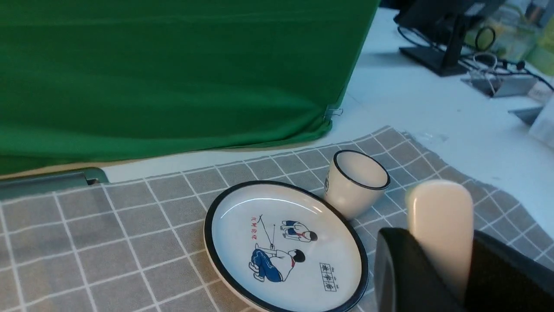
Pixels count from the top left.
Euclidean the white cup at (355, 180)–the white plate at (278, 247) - 14.3 centimetres.
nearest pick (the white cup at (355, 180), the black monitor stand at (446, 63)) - The white cup.
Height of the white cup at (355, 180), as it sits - 7.8 centimetres.
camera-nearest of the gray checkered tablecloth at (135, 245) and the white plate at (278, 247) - The gray checkered tablecloth.
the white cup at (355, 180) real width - 7.2 centimetres.
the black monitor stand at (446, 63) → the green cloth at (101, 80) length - 119.9 centimetres.
